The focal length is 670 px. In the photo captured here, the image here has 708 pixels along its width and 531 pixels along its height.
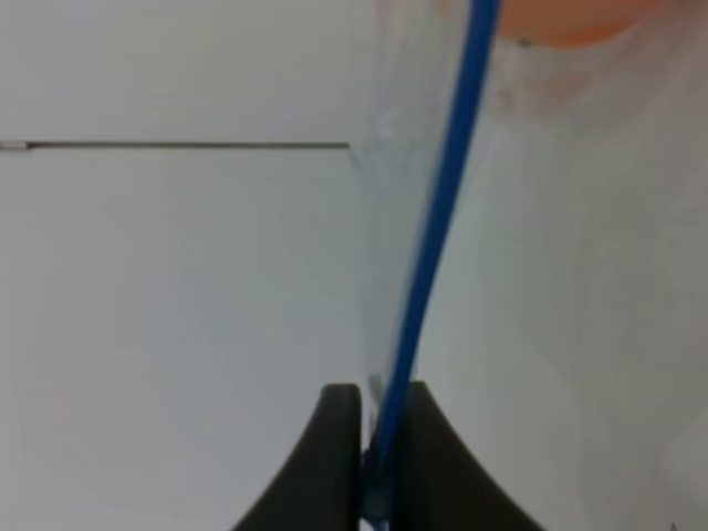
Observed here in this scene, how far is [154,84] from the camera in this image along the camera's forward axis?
36.7 centimetres

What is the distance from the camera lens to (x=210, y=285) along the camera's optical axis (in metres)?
0.430

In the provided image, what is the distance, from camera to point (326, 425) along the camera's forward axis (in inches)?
4.03

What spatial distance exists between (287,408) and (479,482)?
0.397 meters

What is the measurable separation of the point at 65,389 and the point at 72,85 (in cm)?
19.5

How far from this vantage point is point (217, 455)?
473 mm

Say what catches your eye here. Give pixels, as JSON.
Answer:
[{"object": "blue zipper strip", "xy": [437, 232]}]

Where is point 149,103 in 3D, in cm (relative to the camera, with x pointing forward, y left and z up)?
(37.1, 11.5, 9.1)

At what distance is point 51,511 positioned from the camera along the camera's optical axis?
46.7 centimetres

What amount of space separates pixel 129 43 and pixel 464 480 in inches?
13.13

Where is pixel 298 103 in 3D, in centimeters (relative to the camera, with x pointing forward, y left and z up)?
(38.6, 3.6, 9.5)

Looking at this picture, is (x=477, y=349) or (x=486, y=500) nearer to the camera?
(x=486, y=500)

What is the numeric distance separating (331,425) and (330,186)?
1.087 feet

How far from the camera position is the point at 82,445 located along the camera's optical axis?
1.488ft

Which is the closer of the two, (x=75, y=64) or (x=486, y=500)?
(x=486, y=500)

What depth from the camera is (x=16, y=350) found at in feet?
1.380

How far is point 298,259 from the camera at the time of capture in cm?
43.5
